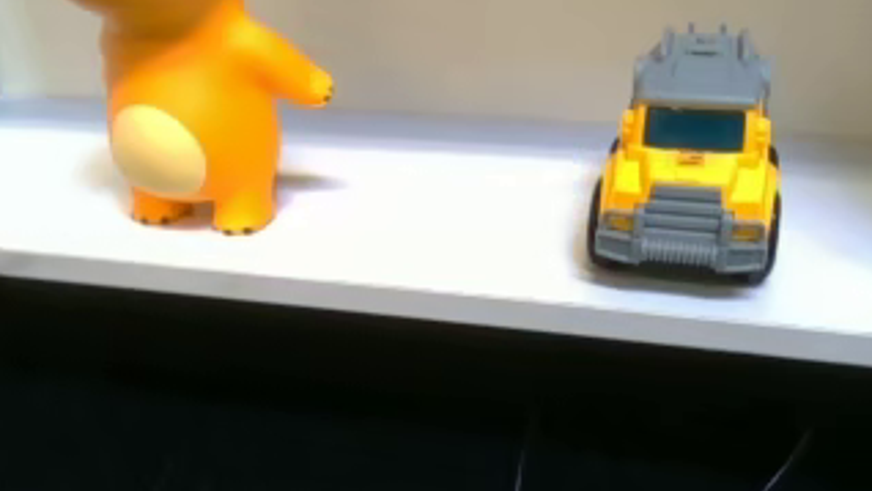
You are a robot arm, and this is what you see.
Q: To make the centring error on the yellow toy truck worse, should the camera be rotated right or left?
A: left
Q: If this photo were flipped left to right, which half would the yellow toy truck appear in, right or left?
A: left
